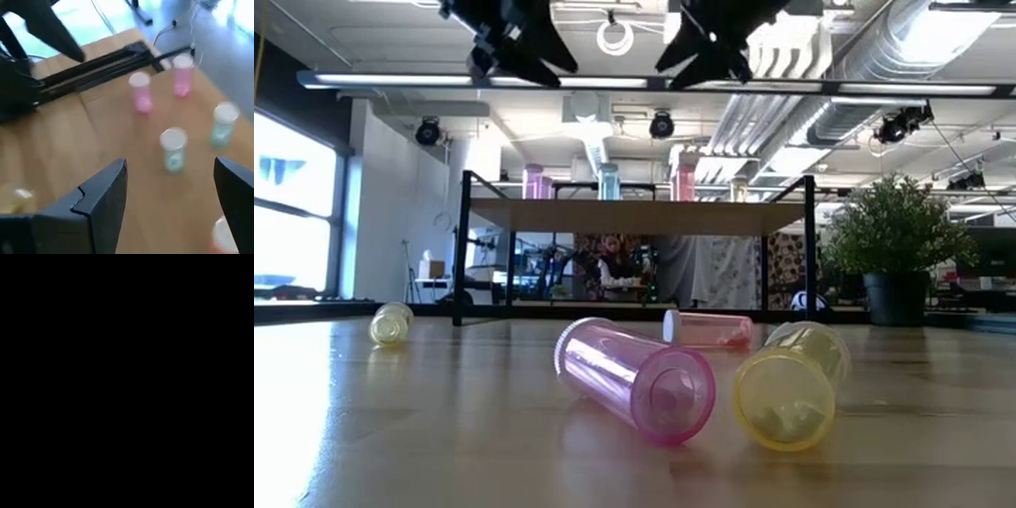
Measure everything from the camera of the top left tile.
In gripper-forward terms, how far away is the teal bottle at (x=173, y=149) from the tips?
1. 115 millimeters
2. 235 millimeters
1
